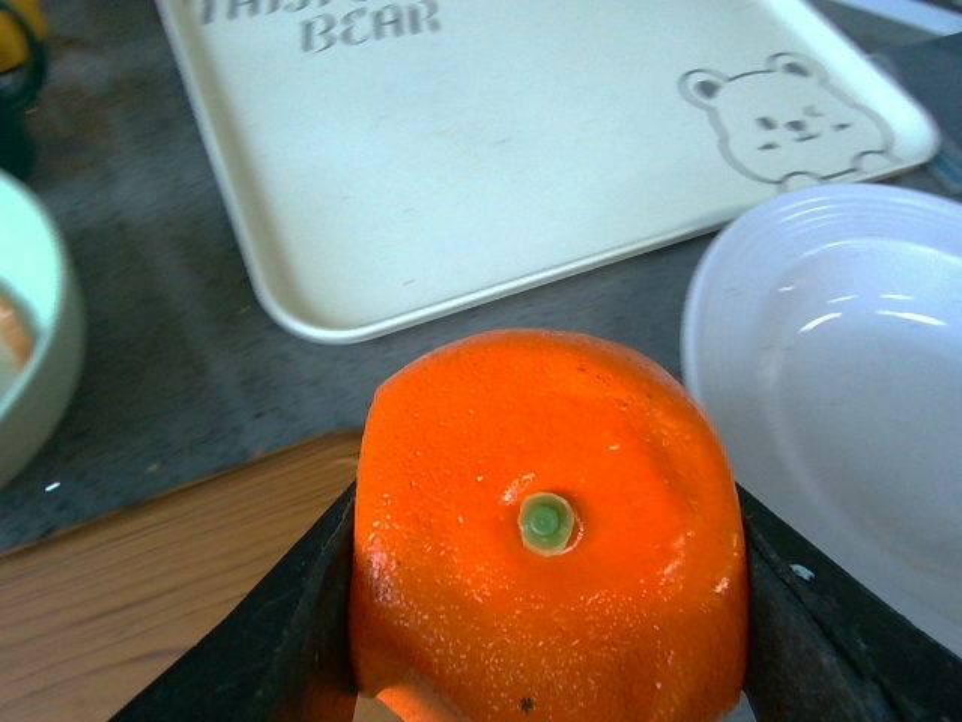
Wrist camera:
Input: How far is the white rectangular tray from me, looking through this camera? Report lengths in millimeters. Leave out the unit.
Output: 280
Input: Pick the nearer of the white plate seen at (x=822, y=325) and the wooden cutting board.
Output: wooden cutting board
